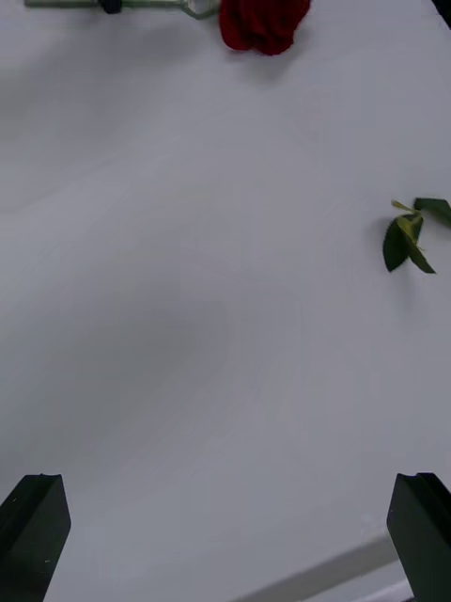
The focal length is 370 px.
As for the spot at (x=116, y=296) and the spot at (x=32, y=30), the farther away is the spot at (x=32, y=30).
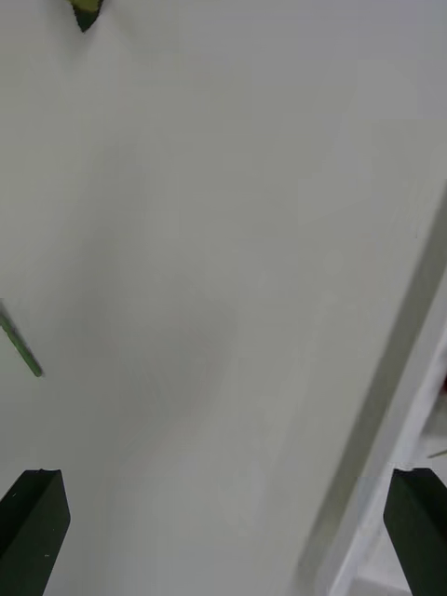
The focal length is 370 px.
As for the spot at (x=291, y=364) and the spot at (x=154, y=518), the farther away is the spot at (x=154, y=518).
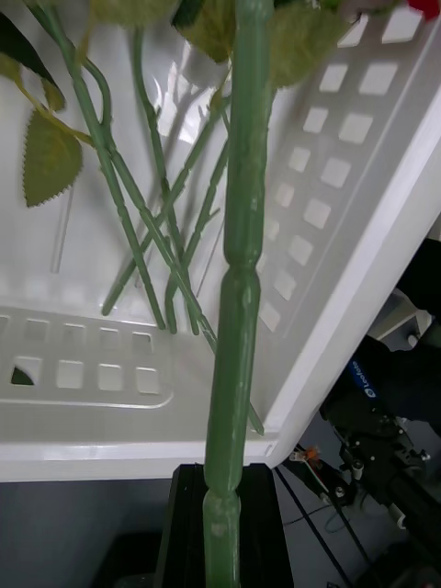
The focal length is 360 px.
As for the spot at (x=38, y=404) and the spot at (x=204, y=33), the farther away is the spot at (x=38, y=404).
